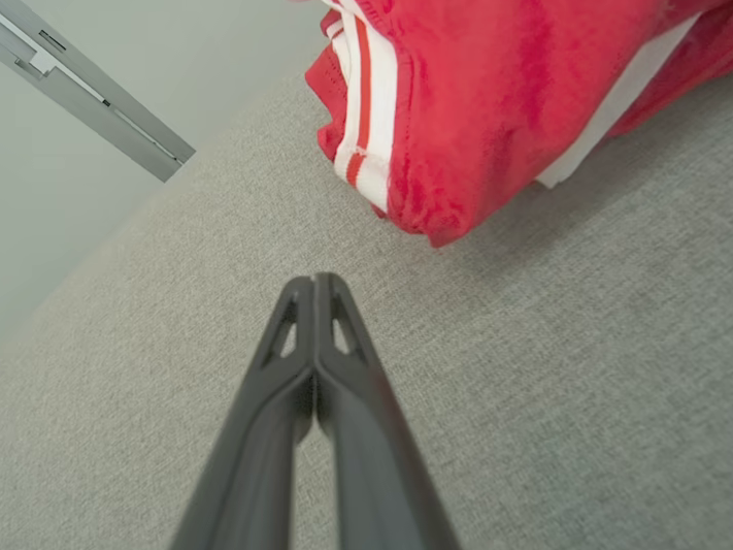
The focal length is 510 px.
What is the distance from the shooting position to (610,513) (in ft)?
0.43

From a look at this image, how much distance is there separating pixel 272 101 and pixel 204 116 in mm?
411

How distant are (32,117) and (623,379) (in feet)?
2.48

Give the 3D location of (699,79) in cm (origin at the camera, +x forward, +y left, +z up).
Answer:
(15.8, -9.7, 5.7)

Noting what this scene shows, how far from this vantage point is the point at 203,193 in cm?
34.0

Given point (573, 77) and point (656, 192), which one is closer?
point (573, 77)

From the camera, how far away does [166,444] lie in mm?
224

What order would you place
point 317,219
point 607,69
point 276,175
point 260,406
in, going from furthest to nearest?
point 276,175
point 317,219
point 607,69
point 260,406

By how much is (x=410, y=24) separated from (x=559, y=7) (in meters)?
0.06

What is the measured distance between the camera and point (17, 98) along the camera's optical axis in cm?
61.2

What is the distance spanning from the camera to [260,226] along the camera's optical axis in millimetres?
269

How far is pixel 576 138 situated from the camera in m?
0.14

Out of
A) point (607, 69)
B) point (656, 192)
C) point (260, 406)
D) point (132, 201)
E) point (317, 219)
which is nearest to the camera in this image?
point (260, 406)

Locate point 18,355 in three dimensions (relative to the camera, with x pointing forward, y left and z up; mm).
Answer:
(401, 296, -70)

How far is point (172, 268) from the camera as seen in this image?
303 millimetres

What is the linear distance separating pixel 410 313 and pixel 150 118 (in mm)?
648

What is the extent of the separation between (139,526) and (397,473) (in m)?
0.19

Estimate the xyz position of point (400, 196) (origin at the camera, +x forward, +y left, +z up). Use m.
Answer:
(0.143, -0.009, 0.022)

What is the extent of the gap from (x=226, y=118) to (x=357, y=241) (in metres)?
0.59

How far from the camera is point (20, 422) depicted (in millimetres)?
324

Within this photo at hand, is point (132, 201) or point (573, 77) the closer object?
point (573, 77)

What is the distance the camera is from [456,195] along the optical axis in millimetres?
144

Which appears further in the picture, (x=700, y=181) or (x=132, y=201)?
(x=132, y=201)
